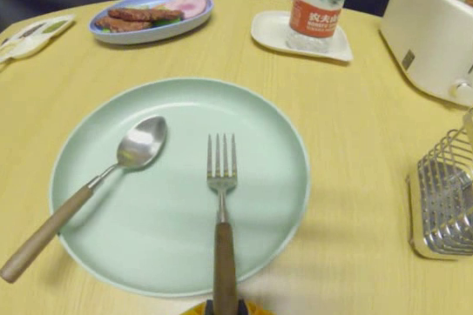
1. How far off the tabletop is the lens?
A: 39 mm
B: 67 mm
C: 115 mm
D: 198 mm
D
